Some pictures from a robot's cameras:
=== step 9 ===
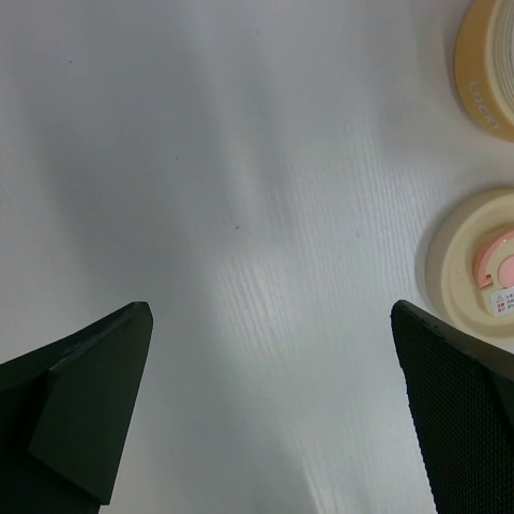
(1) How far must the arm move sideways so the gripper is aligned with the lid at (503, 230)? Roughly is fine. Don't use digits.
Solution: Seventeen centimetres right
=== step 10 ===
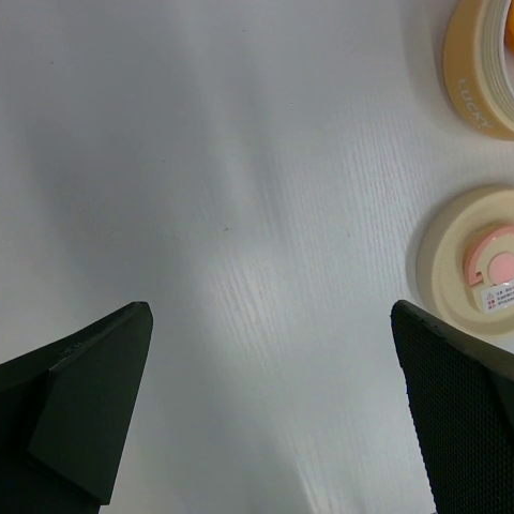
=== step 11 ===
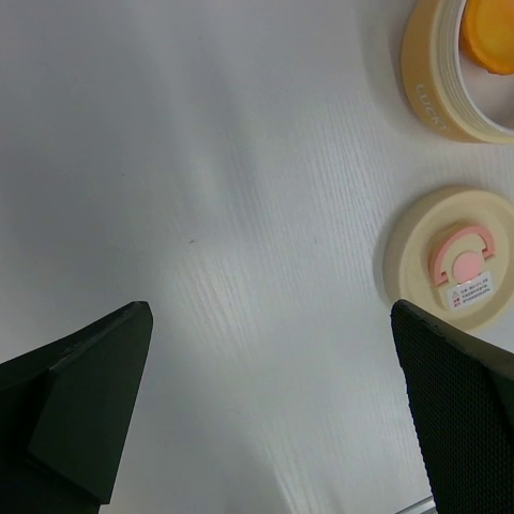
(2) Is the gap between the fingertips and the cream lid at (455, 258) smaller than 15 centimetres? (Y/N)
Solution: N
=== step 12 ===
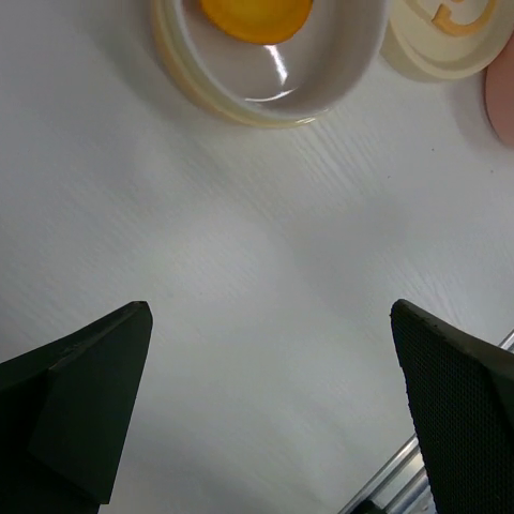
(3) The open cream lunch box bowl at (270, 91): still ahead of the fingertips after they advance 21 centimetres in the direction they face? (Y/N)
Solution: N
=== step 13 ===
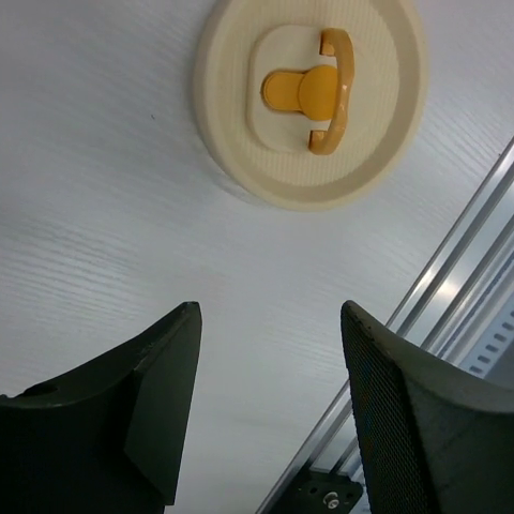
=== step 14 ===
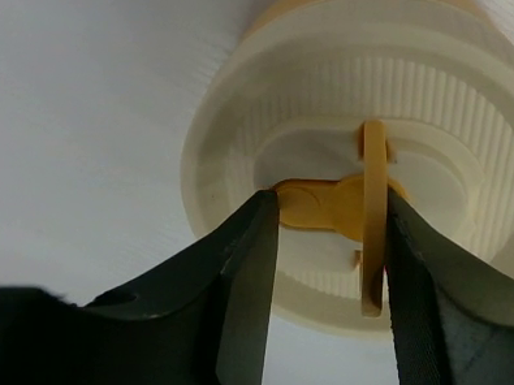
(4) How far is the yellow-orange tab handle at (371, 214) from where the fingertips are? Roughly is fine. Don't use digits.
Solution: Three centimetres
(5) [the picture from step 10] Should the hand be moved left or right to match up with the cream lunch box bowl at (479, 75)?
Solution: Right
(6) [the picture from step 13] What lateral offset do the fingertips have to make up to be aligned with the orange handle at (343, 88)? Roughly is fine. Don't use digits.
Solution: Three centimetres right
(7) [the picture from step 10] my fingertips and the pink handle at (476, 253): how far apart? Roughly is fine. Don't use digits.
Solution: Twenty-one centimetres
